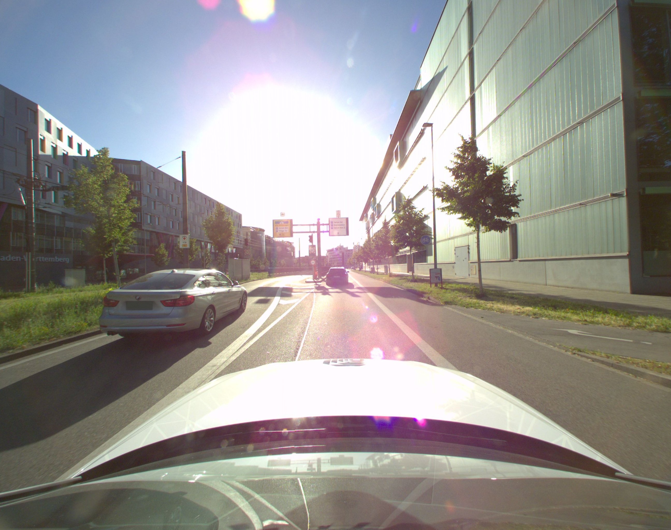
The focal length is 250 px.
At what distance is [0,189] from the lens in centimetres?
3460

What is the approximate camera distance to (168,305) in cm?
446

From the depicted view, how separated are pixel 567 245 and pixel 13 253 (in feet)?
205

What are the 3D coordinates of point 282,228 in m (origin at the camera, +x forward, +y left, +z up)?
(31.84, 7.26, 4.42)

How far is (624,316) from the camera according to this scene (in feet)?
20.1

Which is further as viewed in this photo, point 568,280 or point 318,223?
point 318,223

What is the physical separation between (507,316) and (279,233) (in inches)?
1102

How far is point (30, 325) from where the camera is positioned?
5.26m

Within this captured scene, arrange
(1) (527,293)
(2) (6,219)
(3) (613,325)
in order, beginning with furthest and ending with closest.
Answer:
(2) (6,219) > (1) (527,293) > (3) (613,325)

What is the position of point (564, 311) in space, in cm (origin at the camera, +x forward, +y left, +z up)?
(717, -642, -135)

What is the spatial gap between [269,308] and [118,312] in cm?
510

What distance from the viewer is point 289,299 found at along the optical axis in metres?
11.4

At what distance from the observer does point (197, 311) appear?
5365 millimetres

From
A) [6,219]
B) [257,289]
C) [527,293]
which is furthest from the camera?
[6,219]

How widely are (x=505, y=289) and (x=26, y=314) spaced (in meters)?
17.1

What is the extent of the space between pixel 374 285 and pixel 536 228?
10495 mm

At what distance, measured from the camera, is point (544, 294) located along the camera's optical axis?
1022cm

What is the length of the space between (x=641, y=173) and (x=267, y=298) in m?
16.4

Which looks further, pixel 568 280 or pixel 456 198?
pixel 568 280

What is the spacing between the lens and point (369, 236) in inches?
1958

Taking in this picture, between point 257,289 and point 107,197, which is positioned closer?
point 107,197

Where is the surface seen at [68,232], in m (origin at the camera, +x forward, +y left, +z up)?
(43.98, 47.67, 5.35)

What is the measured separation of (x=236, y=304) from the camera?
26.2 feet
